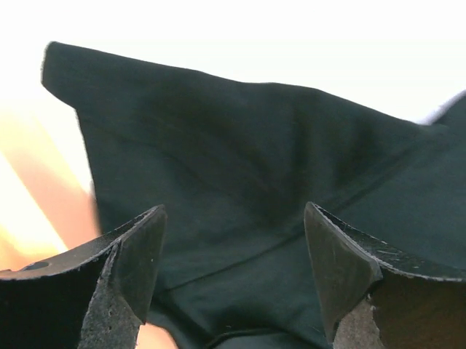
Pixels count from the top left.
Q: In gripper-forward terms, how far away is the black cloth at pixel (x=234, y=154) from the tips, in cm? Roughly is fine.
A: Roughly 4 centimeters
